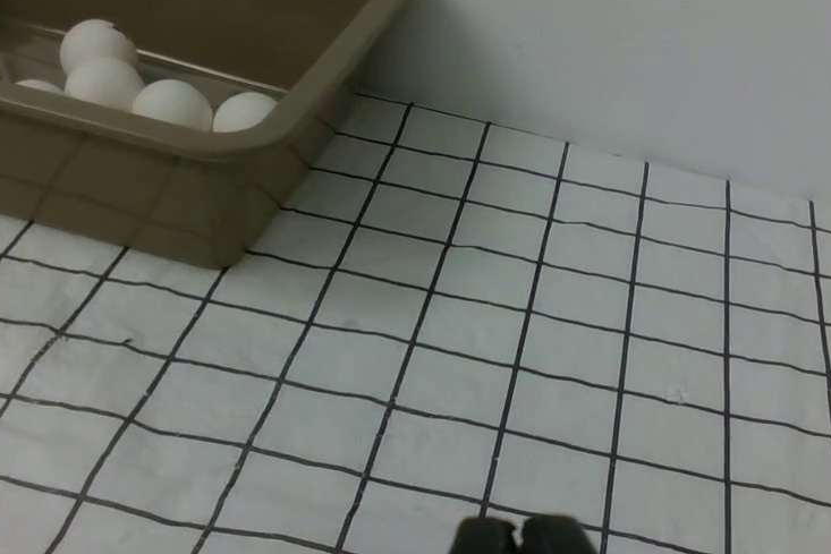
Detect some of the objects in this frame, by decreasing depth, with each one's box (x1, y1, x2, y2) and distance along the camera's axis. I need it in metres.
white ball: [60, 19, 138, 74]; 0.545 m
white ball: [65, 57, 144, 111]; 0.520 m
white ball: [132, 79, 212, 130]; 0.516 m
white ball: [213, 92, 278, 133]; 0.515 m

